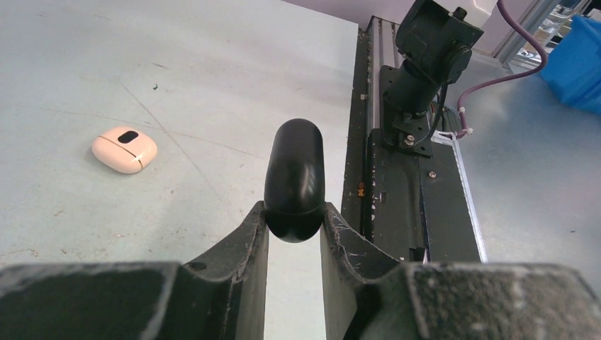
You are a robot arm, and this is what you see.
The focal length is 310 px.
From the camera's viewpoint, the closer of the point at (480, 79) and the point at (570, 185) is the point at (570, 185).
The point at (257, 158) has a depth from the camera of 34.3 cm.
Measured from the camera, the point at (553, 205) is 40.0 cm away.
